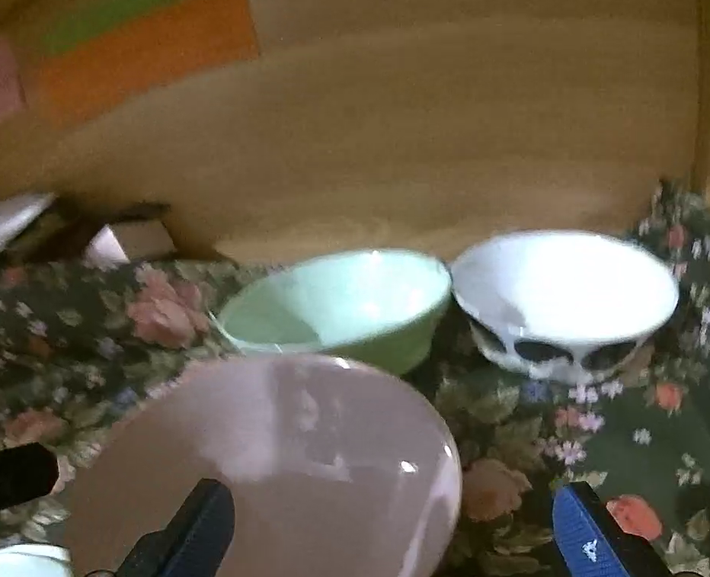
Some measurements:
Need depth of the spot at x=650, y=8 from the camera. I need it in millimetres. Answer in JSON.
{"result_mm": 239}
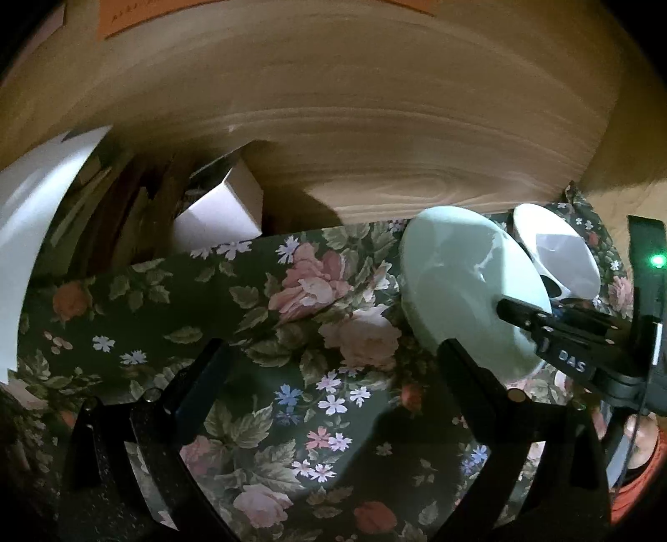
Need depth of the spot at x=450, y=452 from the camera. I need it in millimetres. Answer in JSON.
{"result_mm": 124}
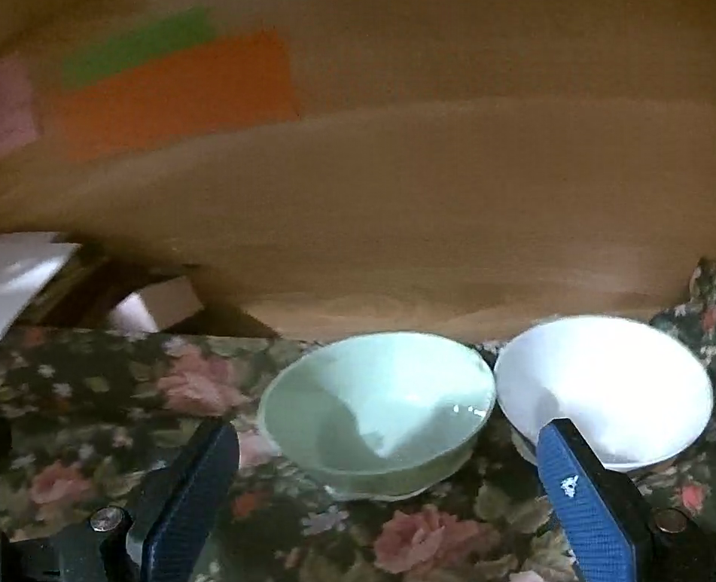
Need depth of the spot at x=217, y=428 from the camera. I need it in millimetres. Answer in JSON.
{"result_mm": 99}
